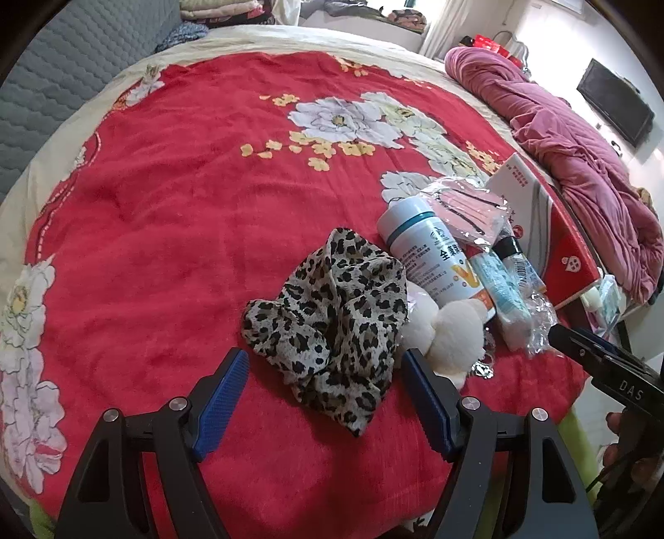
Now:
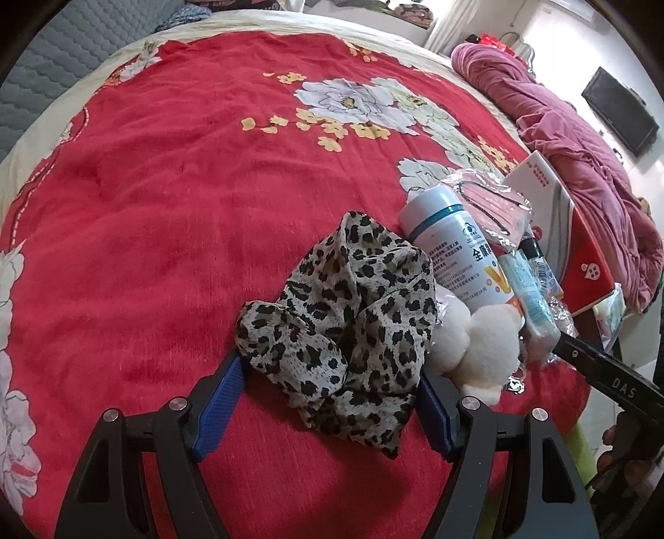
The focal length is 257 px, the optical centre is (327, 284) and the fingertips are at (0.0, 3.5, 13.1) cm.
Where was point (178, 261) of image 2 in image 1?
[192, 270]
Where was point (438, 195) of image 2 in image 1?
[411, 204]
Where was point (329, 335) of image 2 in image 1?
[315, 327]
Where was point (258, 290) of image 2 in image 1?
[259, 291]
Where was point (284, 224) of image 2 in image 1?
[279, 239]
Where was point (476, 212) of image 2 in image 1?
[452, 216]
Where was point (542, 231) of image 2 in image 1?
[523, 229]
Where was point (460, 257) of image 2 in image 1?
[428, 258]
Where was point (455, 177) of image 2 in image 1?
[435, 185]
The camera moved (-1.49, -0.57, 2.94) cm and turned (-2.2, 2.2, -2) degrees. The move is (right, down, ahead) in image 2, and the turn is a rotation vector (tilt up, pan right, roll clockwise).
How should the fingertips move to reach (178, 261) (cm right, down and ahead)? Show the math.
In image 1: (192, 270)
Lens distortion: too large to triangulate
Depth ≈ 12.0 cm
Right of the camera ≈ -8.0 cm
Down from the camera ≈ -1.2 cm
Offset = (right, down, depth) − fingertips = (-8.0, -1.2, 12.0) − (0.0, 3.5, 13.1) = (-8.0, -4.7, -1.1) cm
Would the fingertips close on that exact spot? no
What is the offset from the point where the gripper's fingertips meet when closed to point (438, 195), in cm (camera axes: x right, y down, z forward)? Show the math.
In image 1: (411, 204)
Lens distortion: too large to triangulate
Depth ≈ 14.8 cm
Right of the camera ≈ 7.2 cm
Down from the camera ≈ -5.7 cm
Offset = (right, down, depth) − fingertips = (7.2, -5.7, 14.8) − (0.0, 3.5, 13.1) = (7.2, -9.2, 1.7) cm
Would the fingertips close on that exact spot? no
